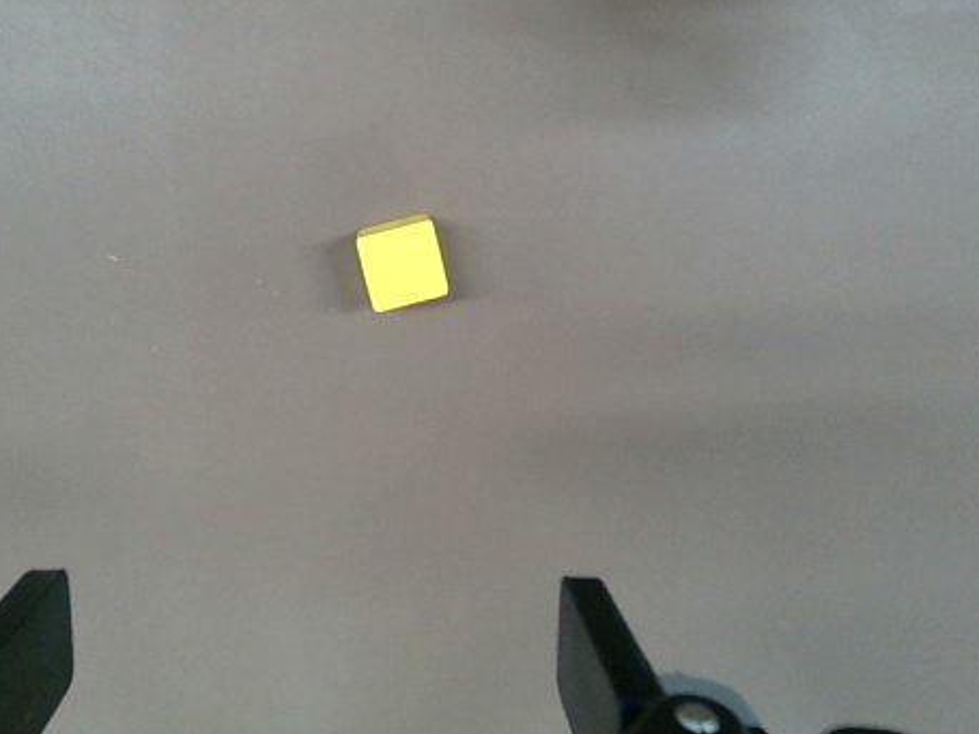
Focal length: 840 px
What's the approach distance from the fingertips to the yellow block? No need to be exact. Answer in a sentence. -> It's 0.37 m.
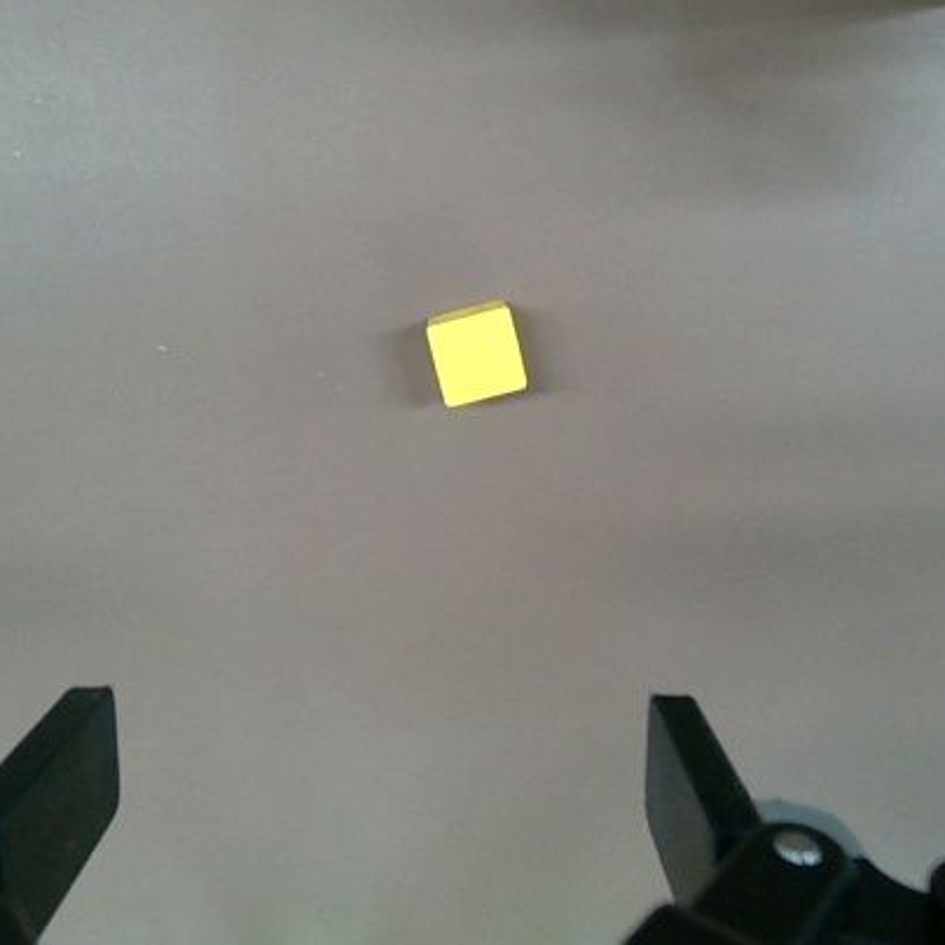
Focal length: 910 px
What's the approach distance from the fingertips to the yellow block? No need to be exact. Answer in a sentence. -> It's 0.37 m.
